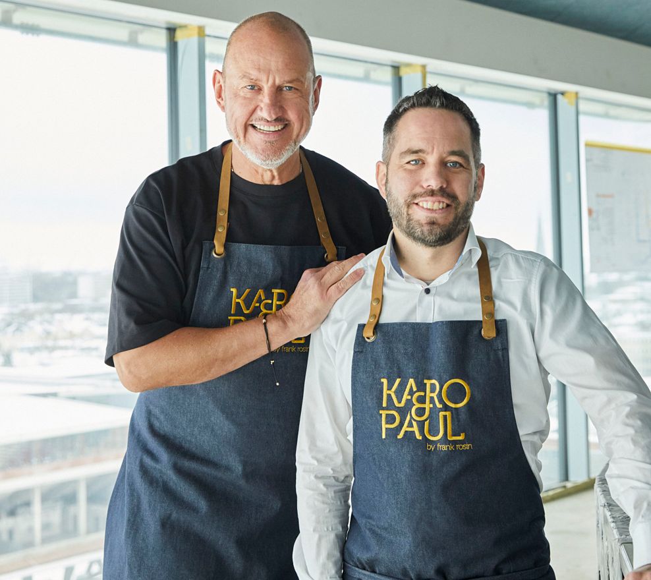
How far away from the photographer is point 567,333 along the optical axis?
151 cm

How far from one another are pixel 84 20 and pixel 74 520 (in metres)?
2.09

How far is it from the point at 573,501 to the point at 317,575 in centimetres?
394

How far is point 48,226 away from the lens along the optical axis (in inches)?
129

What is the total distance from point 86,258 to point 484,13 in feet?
9.02

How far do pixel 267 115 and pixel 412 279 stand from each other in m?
0.51

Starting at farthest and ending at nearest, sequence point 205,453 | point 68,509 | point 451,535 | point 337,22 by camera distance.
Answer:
point 337,22 > point 68,509 > point 205,453 > point 451,535

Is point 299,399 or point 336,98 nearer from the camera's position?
point 299,399

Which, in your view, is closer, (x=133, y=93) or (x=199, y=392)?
(x=199, y=392)

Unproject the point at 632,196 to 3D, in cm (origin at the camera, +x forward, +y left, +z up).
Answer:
(589, -229, 70)

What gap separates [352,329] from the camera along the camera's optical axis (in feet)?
5.49

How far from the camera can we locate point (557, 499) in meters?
5.18

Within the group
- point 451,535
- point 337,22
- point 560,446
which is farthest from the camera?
point 560,446

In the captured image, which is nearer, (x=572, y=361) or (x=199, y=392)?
(x=572, y=361)

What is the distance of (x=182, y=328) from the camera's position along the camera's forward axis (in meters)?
1.79

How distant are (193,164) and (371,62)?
104 inches

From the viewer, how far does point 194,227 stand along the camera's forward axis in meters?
1.87

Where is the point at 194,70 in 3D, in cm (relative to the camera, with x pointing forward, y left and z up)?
(356, 59, 99)

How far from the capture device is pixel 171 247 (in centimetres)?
184

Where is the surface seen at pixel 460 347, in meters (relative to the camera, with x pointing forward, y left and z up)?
(1.55, -0.27, -0.11)

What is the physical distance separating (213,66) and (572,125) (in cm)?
281

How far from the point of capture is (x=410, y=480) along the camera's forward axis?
4.96 ft

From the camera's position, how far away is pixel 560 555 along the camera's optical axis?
13.8 ft
